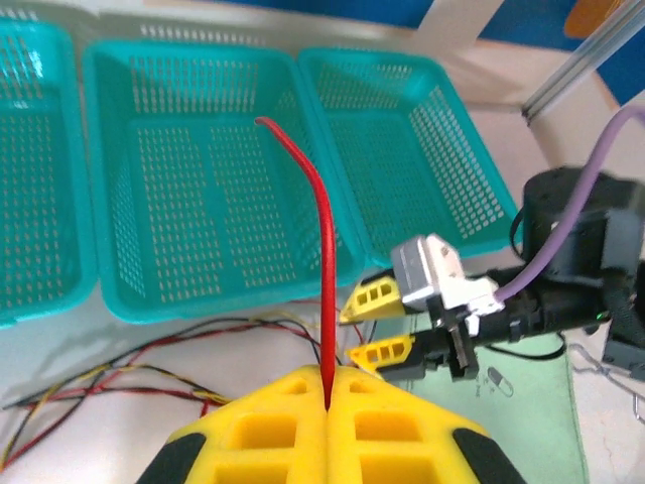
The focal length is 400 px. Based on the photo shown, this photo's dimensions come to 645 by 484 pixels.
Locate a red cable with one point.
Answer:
(326, 253)

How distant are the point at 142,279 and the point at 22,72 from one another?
11.68 inches

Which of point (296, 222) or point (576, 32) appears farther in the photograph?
point (576, 32)

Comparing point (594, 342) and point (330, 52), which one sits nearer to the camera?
point (330, 52)

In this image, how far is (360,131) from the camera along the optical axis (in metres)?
0.675

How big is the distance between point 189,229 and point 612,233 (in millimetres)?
435

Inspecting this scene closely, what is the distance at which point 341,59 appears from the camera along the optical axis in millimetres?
594

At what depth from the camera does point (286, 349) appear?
47.8cm

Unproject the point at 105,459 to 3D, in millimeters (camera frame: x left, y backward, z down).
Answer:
(209, -377, 209)

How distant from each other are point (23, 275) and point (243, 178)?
281 mm

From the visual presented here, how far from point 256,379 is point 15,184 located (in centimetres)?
36.3

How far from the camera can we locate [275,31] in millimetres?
583

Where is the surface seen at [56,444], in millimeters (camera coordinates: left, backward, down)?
(252, -371, 192)

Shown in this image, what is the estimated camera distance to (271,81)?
1.860 feet

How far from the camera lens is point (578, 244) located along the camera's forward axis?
0.255m

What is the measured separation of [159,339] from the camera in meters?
0.437

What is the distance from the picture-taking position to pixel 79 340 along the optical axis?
1.359 feet

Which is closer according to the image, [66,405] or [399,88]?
[66,405]
